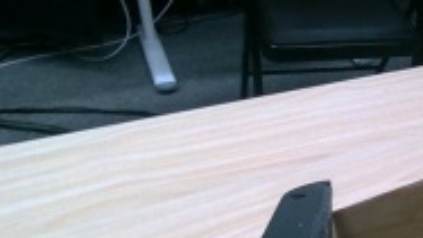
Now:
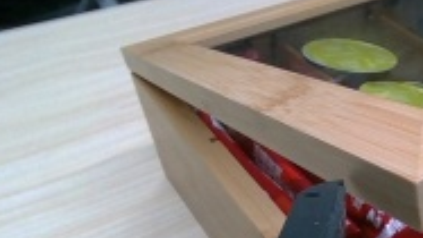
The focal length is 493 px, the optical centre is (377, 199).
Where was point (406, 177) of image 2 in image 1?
out of view
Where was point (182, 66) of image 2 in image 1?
out of view
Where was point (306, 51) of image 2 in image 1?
out of view
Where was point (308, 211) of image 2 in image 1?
on the gripper
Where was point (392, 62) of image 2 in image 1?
out of view
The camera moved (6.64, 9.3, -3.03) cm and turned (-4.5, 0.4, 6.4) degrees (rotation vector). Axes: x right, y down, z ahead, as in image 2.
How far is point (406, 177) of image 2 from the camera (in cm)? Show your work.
Match in image 1: out of view, so can't triangulate
Depth by eye ≈ 9.1 cm
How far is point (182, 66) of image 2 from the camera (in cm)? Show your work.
Match in image 1: out of view, so can't triangulate
Depth by eye ≈ 21.3 cm
